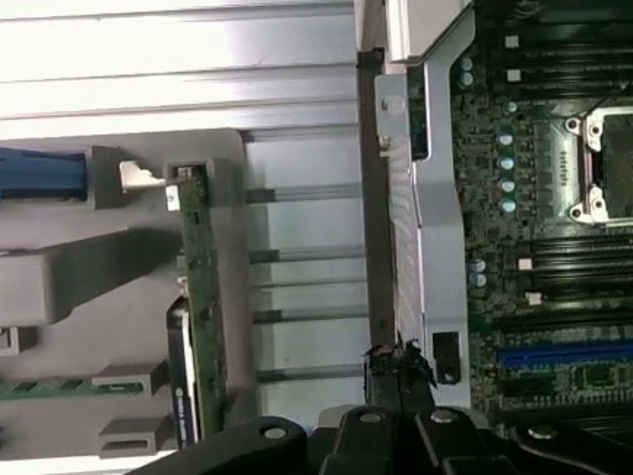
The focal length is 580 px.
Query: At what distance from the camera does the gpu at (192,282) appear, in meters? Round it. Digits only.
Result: 0.30
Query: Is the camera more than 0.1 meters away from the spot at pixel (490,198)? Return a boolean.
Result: True
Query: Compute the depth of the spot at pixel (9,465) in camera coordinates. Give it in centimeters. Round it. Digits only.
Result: 41
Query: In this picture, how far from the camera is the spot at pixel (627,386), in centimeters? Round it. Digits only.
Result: 36
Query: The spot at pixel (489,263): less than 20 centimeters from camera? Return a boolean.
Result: False
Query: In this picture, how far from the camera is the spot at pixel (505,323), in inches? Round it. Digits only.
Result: 14
